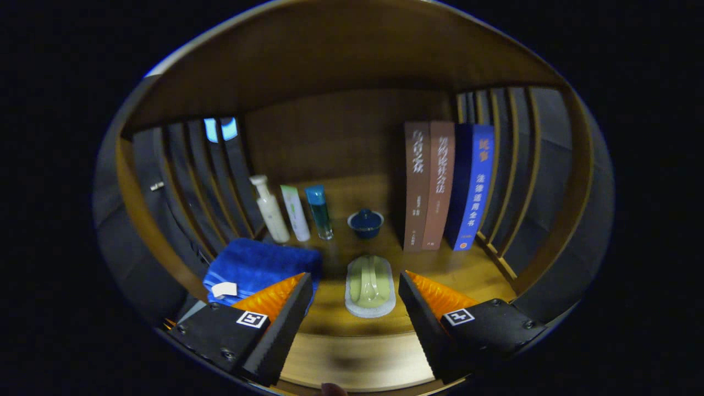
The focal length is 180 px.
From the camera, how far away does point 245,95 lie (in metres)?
0.203

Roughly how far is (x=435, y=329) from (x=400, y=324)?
0.604 ft

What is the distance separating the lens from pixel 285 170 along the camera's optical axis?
0.418m

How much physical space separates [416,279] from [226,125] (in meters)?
0.473

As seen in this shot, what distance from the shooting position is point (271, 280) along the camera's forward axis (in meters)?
0.222

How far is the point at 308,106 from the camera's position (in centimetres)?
33.6

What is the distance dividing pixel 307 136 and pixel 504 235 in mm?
467

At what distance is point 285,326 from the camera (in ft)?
0.220

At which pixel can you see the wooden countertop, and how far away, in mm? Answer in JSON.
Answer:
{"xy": [467, 269], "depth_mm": 262}

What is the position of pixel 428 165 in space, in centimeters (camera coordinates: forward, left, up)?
(24.6, -10.7, 6.7)

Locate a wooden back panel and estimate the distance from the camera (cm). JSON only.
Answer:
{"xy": [341, 132], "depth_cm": 37.0}

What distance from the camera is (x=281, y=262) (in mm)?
252

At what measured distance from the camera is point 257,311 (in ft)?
0.240

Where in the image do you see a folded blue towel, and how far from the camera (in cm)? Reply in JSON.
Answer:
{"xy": [258, 267], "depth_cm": 24.0}

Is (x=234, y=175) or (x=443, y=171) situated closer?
(x=443, y=171)

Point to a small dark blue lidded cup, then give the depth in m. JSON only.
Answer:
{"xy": [366, 223], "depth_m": 0.360}

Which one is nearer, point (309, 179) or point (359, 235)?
point (359, 235)

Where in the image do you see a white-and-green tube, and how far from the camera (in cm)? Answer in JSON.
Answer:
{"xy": [296, 213], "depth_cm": 36.3}

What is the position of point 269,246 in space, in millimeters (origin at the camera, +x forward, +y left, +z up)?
(283, 153, -82)

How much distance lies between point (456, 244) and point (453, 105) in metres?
0.363

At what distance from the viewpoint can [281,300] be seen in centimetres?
9.2

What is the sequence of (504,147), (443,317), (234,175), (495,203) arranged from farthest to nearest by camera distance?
(234,175)
(495,203)
(504,147)
(443,317)
